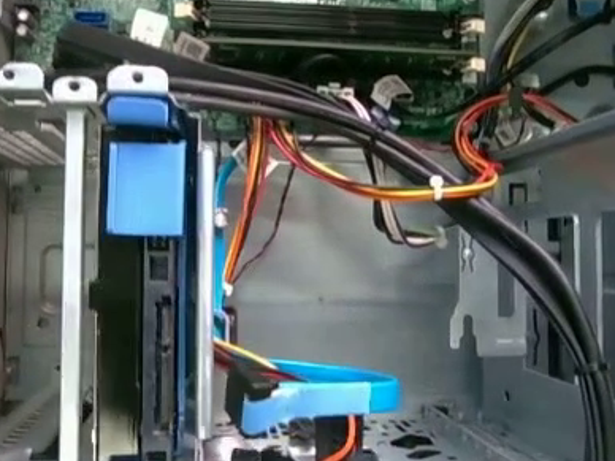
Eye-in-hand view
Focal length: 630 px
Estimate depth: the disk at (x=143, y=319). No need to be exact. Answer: 18 centimetres
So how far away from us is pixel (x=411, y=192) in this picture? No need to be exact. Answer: 25 centimetres
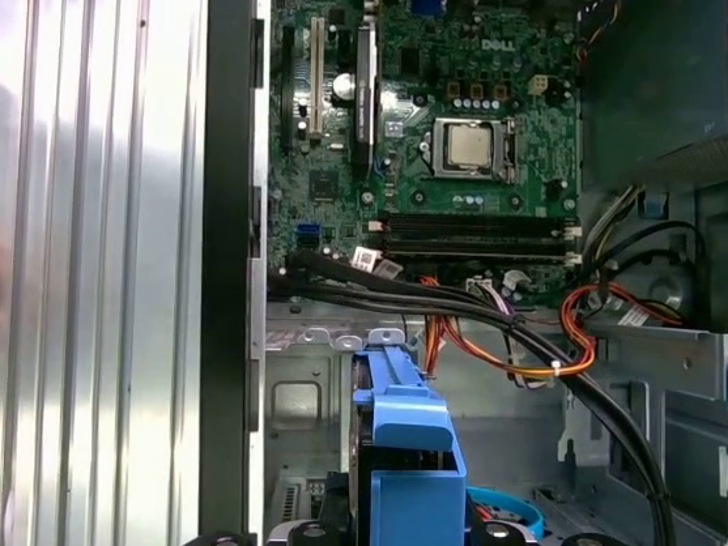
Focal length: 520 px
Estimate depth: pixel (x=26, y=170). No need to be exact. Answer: 38 centimetres
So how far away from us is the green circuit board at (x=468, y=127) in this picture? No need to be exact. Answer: 39 centimetres
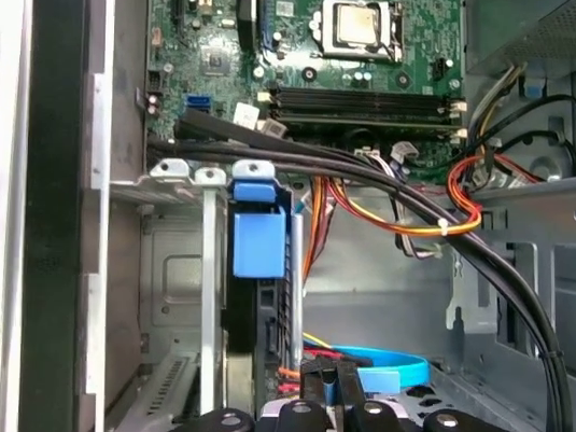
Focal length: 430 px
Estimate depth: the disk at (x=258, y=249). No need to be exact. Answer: 18 centimetres
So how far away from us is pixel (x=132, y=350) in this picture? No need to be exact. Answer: 28 centimetres
